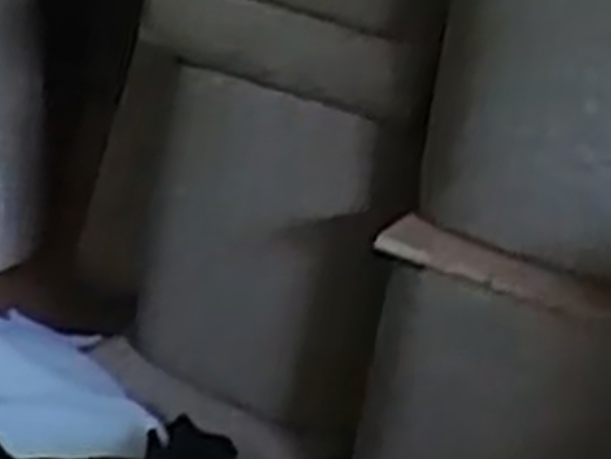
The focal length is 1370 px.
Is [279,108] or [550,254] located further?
[279,108]

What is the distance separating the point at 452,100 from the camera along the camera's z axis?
63.75 inches

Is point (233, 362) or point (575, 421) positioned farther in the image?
point (233, 362)

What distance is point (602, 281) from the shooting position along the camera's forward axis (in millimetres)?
1587

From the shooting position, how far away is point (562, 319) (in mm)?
1629

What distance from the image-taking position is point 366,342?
1828mm

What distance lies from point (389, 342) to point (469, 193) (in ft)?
0.993

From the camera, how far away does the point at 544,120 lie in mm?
1493

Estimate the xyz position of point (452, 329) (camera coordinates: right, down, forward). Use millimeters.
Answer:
(183, 125, 1718)

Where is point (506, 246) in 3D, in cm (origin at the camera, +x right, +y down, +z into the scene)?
(23.3, 2.0, 160.0)

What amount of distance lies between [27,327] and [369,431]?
21.79 inches

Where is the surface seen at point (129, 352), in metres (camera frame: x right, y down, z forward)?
(-0.267, 0.186, 2.074)

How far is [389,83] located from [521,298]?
374 mm

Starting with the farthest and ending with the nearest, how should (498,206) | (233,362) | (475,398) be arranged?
1. (233,362)
2. (475,398)
3. (498,206)

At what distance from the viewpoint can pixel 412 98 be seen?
1.764 m

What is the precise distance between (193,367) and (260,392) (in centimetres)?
12.2

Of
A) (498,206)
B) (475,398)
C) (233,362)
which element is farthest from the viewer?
(233,362)

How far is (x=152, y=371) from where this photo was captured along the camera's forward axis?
2076mm

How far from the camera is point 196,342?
201.5cm

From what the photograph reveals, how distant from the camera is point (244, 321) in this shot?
1.947m

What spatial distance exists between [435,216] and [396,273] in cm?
14.7

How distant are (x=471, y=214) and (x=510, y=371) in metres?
0.228

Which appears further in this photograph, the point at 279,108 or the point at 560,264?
the point at 279,108
